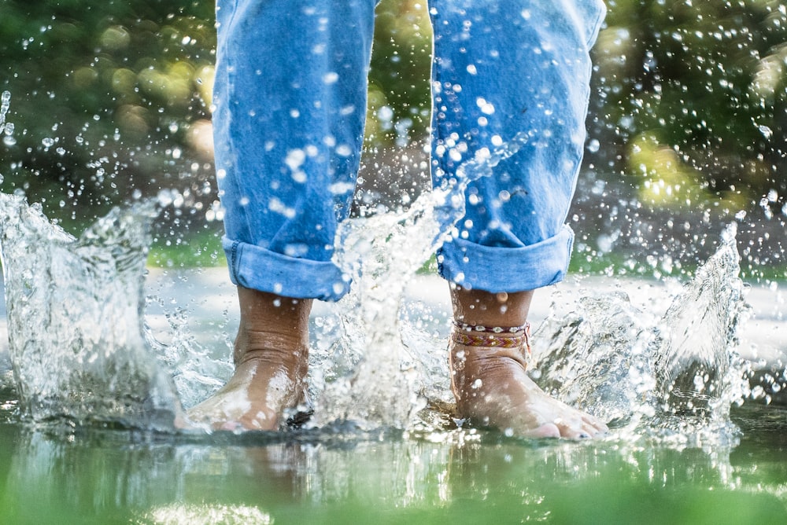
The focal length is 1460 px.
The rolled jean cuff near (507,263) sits one hundred thirty-six centimetres from the camera.
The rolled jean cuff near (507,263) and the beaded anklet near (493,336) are seven centimetres apart.
